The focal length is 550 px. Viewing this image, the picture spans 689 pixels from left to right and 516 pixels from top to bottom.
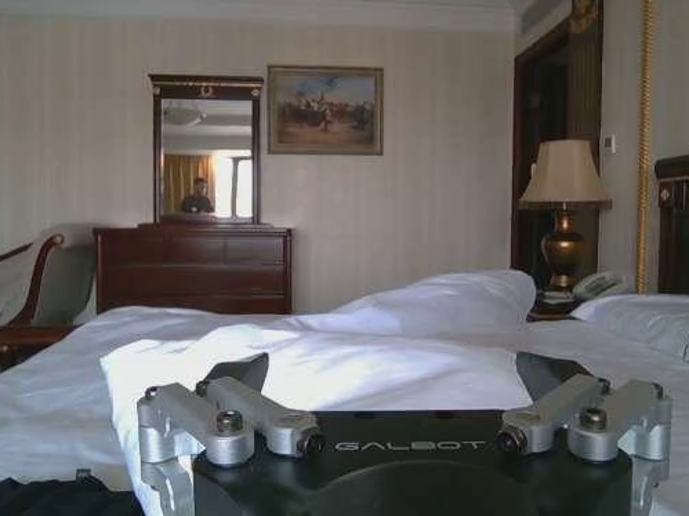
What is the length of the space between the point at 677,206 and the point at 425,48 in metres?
2.21

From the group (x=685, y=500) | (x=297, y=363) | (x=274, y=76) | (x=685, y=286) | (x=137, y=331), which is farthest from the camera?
(x=274, y=76)

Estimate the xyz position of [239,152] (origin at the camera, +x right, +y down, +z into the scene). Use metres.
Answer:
(-0.695, -0.702, 3.631)

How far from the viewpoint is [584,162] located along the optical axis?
8.078 ft

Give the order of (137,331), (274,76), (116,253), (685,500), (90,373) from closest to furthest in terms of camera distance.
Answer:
(685,500) → (90,373) → (137,331) → (116,253) → (274,76)

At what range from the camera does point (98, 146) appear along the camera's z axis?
359.8 cm

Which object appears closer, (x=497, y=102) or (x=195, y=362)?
(x=195, y=362)

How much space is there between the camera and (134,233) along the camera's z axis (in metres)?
3.21

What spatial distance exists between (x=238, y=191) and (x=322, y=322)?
3046mm

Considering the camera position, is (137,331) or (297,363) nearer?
(297,363)

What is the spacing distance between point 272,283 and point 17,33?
2324 mm

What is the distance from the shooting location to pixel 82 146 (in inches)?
141.35

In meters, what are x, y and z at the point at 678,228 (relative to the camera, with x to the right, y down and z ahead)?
(1.266, -0.112, 2.011)

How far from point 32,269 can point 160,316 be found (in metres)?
1.66

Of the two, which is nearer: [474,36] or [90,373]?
[90,373]

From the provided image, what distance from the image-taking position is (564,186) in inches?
96.31

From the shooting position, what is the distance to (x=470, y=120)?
147.74 inches

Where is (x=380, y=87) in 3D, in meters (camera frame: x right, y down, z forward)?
(0.246, -1.165, 3.687)

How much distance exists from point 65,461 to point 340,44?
3.40 m

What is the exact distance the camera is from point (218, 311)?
10.755ft

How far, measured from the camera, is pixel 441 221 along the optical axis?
379.0 cm

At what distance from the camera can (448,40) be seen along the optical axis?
3.70 m

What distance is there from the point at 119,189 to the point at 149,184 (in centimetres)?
19.9
